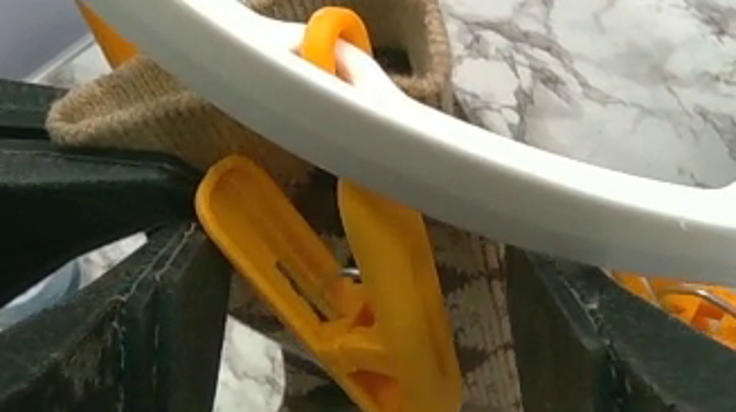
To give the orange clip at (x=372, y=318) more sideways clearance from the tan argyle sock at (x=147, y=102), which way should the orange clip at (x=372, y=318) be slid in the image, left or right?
right
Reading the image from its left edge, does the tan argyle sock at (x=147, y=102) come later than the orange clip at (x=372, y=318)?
no
